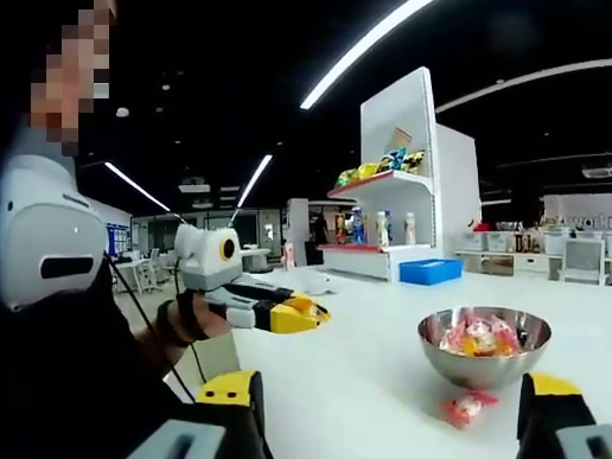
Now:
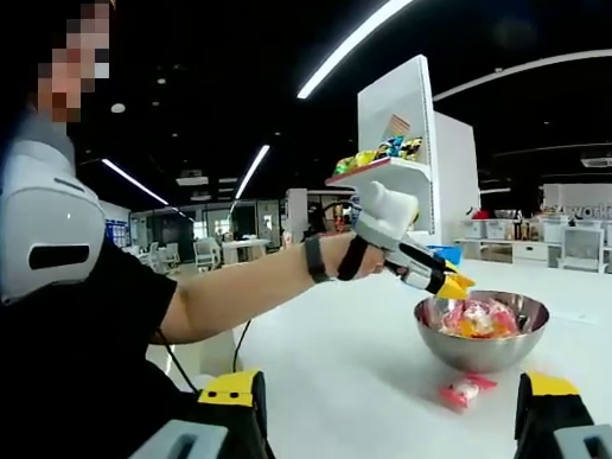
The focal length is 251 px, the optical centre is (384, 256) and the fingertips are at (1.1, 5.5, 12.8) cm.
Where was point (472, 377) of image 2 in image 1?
[475, 393]
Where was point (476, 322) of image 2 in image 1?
[478, 339]
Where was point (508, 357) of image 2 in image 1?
[510, 374]
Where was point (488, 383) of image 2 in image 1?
[490, 399]
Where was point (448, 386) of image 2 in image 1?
[451, 401]
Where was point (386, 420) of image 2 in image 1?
[389, 434]
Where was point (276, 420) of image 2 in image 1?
[279, 431]
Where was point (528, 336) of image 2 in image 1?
[530, 353]
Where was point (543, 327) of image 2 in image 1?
[545, 344]
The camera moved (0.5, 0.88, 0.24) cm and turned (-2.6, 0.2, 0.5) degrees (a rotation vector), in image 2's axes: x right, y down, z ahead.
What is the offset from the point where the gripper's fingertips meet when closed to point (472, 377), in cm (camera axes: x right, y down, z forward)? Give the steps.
Same point in image 1: (475, 393)
Lens distortion: too large to triangulate
Depth: about 29.6 cm
Right of the camera: about 11.9 cm
Down from the camera: about 16.4 cm
From the fingertips = (right, down, depth) - fingertips = (11.9, 16.4, 29.6) - (1.1, 5.5, 12.8) = (10.8, 10.9, 16.8) cm
Is that point where the fingertips would close? no
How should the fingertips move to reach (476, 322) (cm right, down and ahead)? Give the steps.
Same point in image 1: (478, 339)
Lens distortion: small
With the camera's turn undone = (478, 339) rotated by (2.6, -0.2, -0.5) degrees = (476, 326)
Shift in y = 326 - 322 = 4 px, too small to triangulate
Depth: about 34.2 cm
Right of the camera: about 13.4 cm
Down from the camera: about 9.7 cm
From the fingertips = (right, down, depth) - fingertips = (13.4, 9.7, 34.2) - (1.1, 5.5, 12.8) = (12.3, 4.2, 21.4) cm
Is that point where the fingertips would close? no
